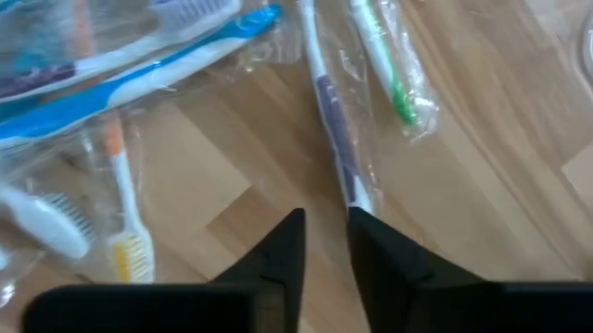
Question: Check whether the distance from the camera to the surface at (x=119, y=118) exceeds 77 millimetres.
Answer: Yes.

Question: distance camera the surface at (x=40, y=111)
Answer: 104 millimetres.

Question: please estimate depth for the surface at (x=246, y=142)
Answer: 137 millimetres.

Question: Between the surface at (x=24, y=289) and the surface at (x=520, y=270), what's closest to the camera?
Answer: The surface at (x=24, y=289).

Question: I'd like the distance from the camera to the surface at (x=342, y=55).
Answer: 131 millimetres.

